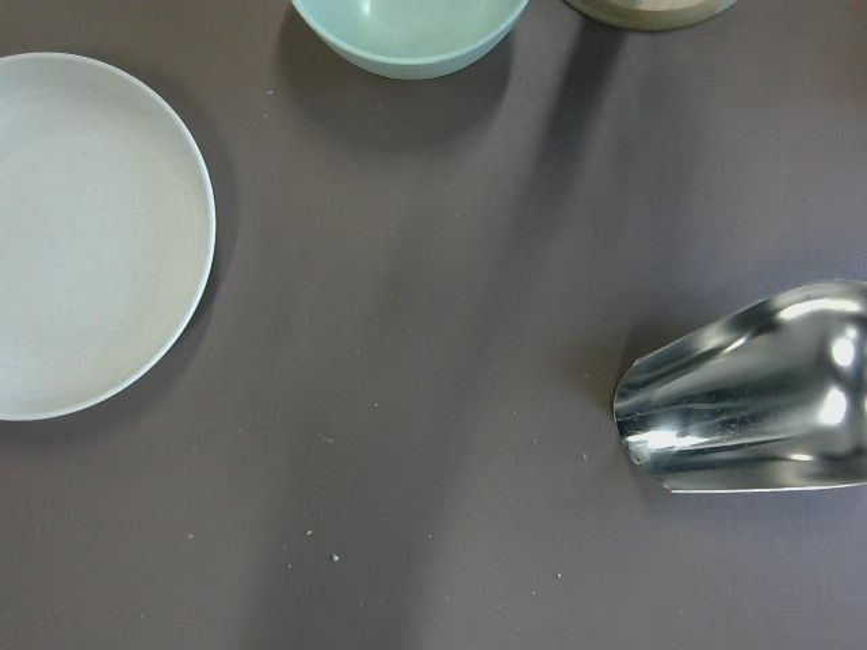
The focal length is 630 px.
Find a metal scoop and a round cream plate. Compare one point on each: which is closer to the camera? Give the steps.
Metal scoop: at (759, 394), depth ≈ 32.1 cm
Round cream plate: at (81, 229), depth ≈ 35.6 cm
Depths: 32.1 < 35.6
Answer: metal scoop
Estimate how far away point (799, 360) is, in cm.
31.8
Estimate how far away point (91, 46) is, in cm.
37.0
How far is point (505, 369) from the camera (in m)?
0.34
